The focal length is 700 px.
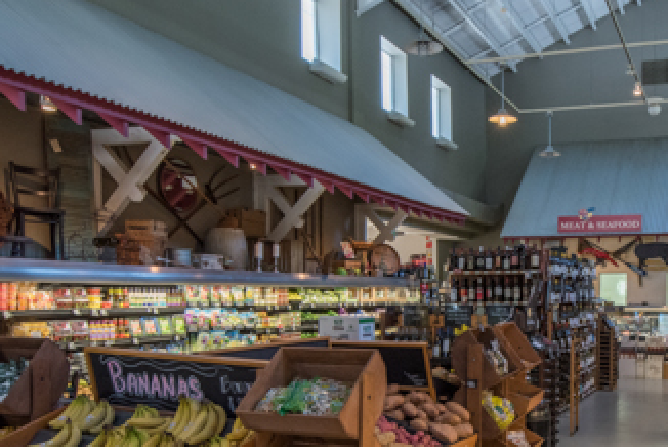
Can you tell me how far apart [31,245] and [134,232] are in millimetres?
1482

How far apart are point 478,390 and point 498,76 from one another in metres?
15.8

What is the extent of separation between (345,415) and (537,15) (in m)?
15.8

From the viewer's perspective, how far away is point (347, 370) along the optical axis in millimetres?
2891

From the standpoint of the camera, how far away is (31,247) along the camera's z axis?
6.72 m

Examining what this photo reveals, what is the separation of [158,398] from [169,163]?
626 centimetres

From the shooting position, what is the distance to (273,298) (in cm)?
964

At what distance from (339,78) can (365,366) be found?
1021 cm

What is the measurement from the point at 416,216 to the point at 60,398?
9.24m

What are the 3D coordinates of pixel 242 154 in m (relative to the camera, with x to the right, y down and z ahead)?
(-0.82, -0.65, 7.85)

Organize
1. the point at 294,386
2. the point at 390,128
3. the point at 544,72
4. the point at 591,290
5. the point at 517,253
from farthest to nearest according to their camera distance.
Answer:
1. the point at 544,72
2. the point at 390,128
3. the point at 591,290
4. the point at 517,253
5. the point at 294,386

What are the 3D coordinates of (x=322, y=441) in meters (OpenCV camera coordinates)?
(-0.04, 0.96, 3.05)

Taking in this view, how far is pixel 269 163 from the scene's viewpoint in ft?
27.1

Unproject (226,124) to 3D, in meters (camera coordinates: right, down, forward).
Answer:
(-1.00, -0.98, 8.11)

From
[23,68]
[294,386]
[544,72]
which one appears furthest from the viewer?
[544,72]

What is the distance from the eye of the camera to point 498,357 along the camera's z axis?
4.68 m

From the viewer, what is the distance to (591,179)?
52.6ft

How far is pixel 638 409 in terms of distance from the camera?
9.08 metres

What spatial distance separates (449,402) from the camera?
4255mm

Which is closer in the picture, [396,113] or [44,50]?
[44,50]

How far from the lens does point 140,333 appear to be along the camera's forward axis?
785 centimetres
